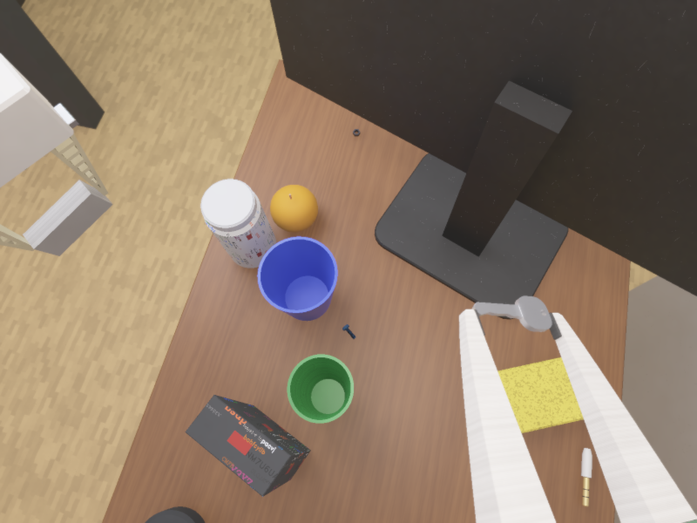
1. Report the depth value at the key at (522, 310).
28.0 cm
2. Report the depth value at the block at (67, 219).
41.4 cm
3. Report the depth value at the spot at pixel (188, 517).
50.7 cm
